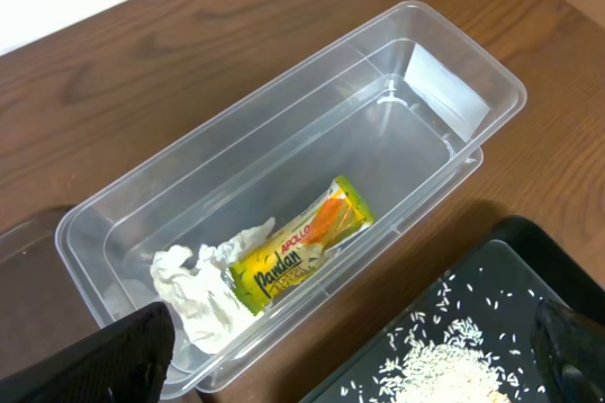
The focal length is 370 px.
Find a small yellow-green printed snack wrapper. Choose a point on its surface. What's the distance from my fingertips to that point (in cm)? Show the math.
Where the fingertips would meet: at (344, 335), depth ≈ 9.5 cm
Small yellow-green printed snack wrapper: at (285, 260), depth ≈ 30.1 cm
Forward = object depth - fingertip depth = 30.1 - 9.5 = 20.6 cm
Right of the fingertips ≈ -4.9 cm
Down from the fingertips ≈ 1.4 cm
Total distance = √(forward² + right² + down²) = √(20.6² + (-4.9)² + 1.4²) = 21.2 cm
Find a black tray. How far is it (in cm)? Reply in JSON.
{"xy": [517, 266], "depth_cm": 32.4}
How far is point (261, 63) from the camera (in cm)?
40.4
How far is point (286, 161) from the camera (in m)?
0.355
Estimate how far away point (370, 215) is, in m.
0.324
